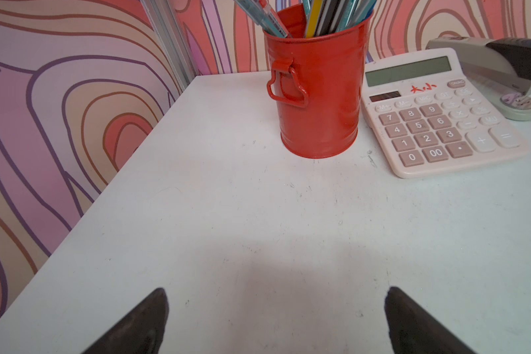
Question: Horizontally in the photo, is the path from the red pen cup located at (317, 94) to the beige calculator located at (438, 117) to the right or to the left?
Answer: right

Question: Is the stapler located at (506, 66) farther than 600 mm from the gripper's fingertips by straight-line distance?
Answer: No.

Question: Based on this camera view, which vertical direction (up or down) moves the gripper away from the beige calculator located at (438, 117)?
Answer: down

